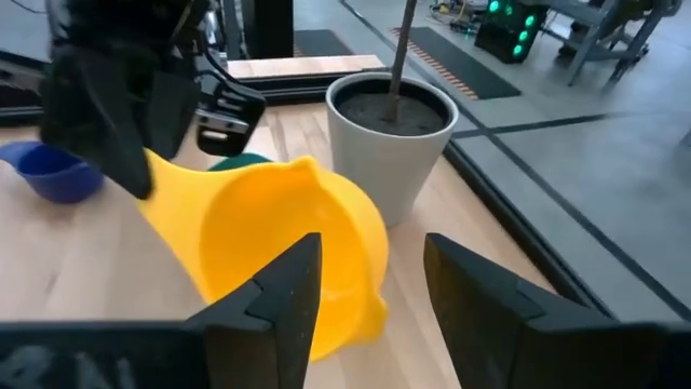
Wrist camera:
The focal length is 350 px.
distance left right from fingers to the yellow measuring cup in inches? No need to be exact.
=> left 2
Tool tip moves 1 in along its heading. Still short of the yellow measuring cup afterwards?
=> yes
